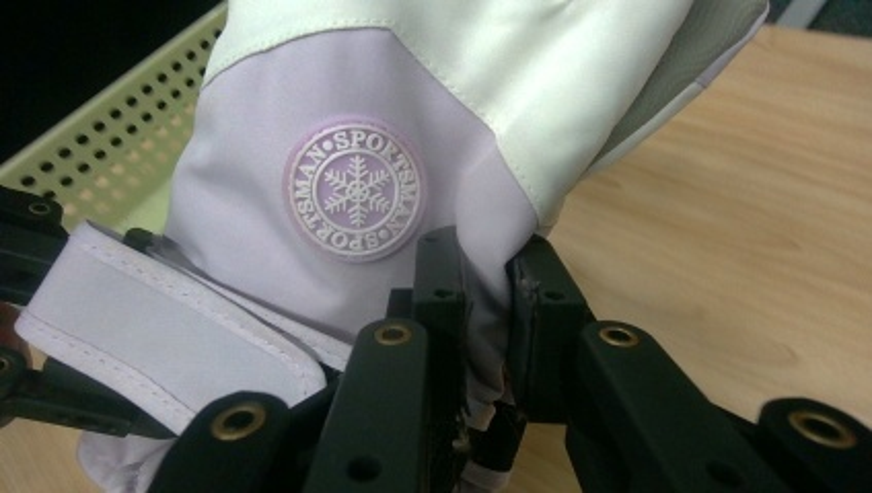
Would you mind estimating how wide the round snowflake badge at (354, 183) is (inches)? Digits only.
1.1

